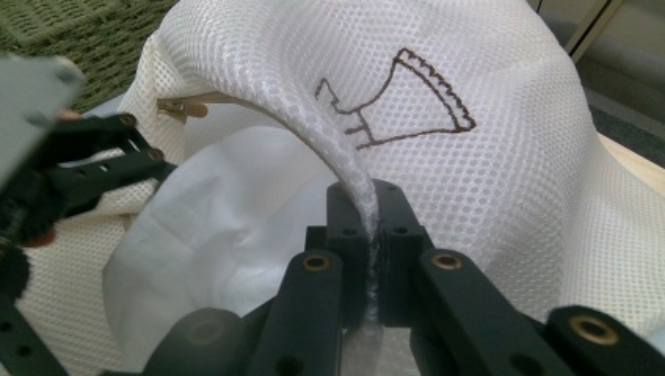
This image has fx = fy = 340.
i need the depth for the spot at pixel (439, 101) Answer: It's about 15.0 centimeters away.
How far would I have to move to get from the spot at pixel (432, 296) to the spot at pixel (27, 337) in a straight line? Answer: Somewhere around 13.0 centimeters.
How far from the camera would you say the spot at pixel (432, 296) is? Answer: The depth is 6.5 centimeters.
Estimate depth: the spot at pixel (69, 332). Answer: The spot at pixel (69, 332) sits about 20.5 centimeters away.
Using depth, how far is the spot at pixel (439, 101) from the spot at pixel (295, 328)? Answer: It comes to 12.5 centimeters.
